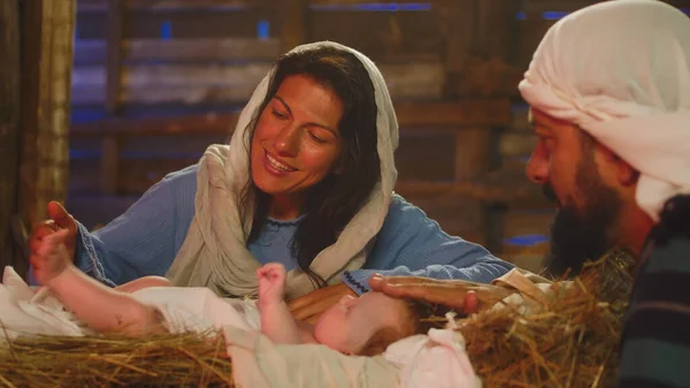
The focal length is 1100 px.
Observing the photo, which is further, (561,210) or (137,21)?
(137,21)

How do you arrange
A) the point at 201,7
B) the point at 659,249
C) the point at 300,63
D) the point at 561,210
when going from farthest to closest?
the point at 201,7 → the point at 300,63 → the point at 561,210 → the point at 659,249

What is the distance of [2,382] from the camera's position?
2814 millimetres

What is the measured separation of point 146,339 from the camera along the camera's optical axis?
2859 millimetres

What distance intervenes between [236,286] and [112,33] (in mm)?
4462

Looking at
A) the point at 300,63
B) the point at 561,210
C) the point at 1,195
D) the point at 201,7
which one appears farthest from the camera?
the point at 201,7

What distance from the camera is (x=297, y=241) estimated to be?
4.02 m

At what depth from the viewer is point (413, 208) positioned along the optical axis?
423cm

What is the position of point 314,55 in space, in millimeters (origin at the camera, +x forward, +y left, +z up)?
(3963, 110, 497)

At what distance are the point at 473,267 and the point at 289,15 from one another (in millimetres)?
4118

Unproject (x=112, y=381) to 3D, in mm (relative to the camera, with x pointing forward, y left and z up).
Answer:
(2787, 590, -475)

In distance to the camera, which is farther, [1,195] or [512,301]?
[1,195]

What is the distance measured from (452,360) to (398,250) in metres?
1.39

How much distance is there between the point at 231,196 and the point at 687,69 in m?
1.85

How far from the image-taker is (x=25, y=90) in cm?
490

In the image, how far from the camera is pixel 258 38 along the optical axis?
777cm

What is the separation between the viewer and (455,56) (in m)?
7.26

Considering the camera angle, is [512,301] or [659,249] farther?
[512,301]

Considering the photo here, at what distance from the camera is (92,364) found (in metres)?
2.79

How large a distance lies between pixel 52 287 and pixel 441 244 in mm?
1469

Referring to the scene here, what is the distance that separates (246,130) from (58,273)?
42.7 inches

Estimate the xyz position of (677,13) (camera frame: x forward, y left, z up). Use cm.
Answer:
(282, -85, 46)

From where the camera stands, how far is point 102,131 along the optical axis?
788 cm
